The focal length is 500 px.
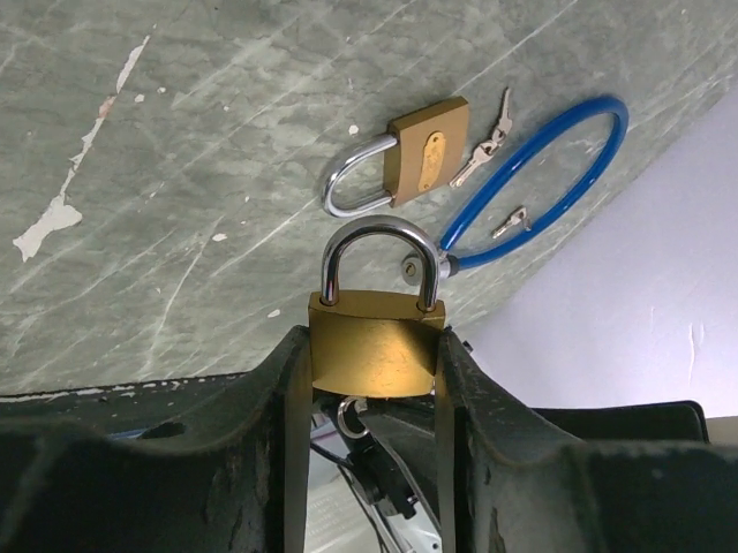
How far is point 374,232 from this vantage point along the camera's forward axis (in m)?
0.123

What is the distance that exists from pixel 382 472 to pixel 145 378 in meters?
0.251

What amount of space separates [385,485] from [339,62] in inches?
15.56

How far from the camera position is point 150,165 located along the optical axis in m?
0.224

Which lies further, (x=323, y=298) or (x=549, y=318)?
(x=549, y=318)

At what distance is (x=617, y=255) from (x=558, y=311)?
115 mm

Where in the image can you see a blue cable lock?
(558, 173)

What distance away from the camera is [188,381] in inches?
15.15

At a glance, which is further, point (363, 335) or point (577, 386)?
point (577, 386)

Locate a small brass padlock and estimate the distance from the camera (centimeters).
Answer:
(377, 346), 13.2 centimeters

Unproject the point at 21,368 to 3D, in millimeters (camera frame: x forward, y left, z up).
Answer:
(276, 185, -49)

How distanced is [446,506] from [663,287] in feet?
2.162

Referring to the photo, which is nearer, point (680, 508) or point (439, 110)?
point (680, 508)

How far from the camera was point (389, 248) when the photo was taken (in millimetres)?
402

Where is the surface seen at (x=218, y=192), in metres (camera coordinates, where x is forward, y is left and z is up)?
(0.257, 0.075, 0.042)

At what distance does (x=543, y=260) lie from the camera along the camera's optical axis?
669 millimetres

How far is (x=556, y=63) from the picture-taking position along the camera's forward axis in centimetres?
33.5

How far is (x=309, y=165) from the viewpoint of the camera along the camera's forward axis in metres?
0.279

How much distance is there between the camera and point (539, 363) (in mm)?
733
